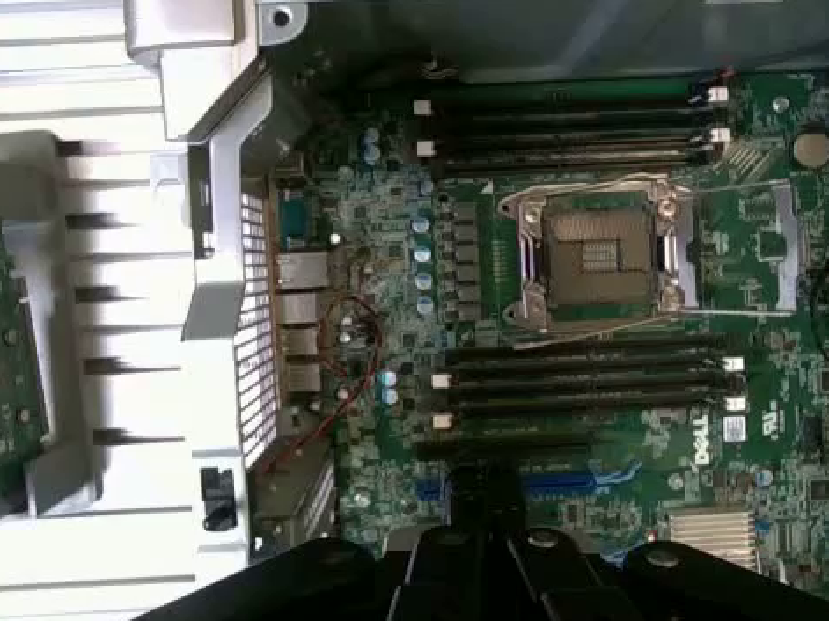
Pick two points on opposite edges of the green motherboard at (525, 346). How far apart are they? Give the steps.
Real span: about 25.5 cm
Opposite edges: (322, 353), (810, 337)
Apparent span = sqrt((810 - 322)^2 + (353 - 337)^2) = 488 px
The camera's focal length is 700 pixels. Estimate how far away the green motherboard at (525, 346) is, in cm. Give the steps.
Depth = focal length * real span / apparent span = 700 * 25.5 / 488 = 36.6 cm
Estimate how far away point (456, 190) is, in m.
0.358
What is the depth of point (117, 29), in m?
0.371
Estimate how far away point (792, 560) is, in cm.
36.5
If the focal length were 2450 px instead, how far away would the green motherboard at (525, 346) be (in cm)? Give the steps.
Depth = focal length * real span / apparent span = 2450 * 25.5 / 488 = 128.0 cm
